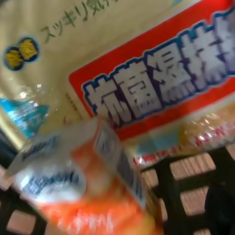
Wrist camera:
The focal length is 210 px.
### which is nearer, the spot at (190, 167) or the orange-and-white packet near (83, 183)
The nearer one is the orange-and-white packet near (83, 183).

### which is nearer, the spot at (42, 130) or the spot at (79, 14)
The nearer one is the spot at (79, 14).

### Estimate the camera's range to the spot at (114, 48). No need to be exact.
9 cm.

### Estimate the real-world distance between the yellow pack near (142, 72) and the orange-and-white packet near (83, 183). No need to be exact.
Roughly 5 cm in a straight line.

### Work out how far the spot at (111, 111) is from the camera's viewpoint. No need to be exact.
10 cm or so.

### How far is the yellow pack near (142, 72) from where the picture was taken? No need to be exact.
Estimated at 10 cm.

